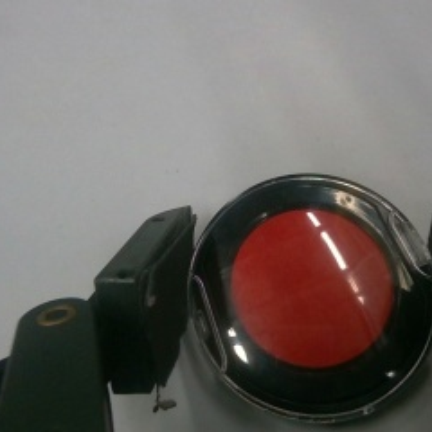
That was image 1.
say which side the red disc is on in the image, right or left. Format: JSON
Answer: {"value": "right"}
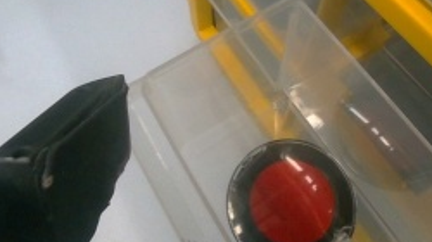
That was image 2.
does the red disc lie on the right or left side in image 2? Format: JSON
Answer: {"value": "right"}
